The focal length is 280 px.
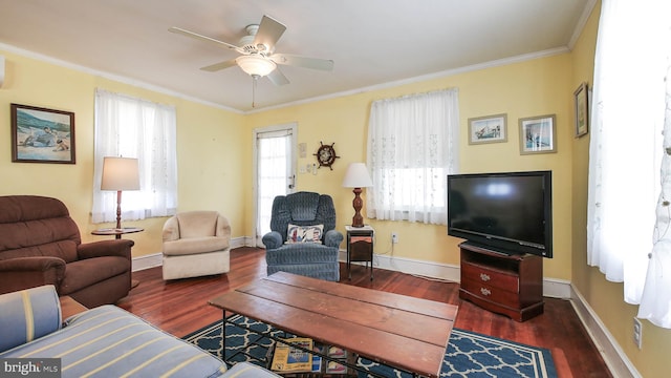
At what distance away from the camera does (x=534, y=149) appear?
2.87m

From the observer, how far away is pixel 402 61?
3.07 m

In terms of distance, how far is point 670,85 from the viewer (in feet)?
3.28

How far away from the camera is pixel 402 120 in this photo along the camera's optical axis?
3586 mm

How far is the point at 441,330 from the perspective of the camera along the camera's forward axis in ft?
4.42

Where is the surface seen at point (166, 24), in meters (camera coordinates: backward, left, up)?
(-2.35, 1.41, 1.37)

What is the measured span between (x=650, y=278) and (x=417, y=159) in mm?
2512

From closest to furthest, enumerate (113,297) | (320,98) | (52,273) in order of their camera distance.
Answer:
(52,273), (113,297), (320,98)

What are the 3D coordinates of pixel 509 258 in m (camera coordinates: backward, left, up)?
(-2.40, -1.48, -0.60)

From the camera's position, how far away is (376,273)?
11.7ft

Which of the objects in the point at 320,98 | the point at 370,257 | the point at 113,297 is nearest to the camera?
the point at 113,297

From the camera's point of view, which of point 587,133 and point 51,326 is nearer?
point 51,326

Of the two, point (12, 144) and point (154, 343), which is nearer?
point (154, 343)

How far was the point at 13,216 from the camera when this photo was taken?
249 centimetres

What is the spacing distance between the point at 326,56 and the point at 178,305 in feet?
9.28

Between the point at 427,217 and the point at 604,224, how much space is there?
1.81 metres

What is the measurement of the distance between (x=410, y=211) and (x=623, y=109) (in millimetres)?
2233

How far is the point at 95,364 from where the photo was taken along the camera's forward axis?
3.33 feet

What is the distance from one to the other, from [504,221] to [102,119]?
454 centimetres

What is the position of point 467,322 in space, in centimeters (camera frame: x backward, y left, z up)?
(-232, -109, -110)

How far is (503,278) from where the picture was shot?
2393 millimetres

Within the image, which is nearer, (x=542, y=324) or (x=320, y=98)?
(x=542, y=324)

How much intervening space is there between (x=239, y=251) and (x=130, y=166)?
7.05 feet
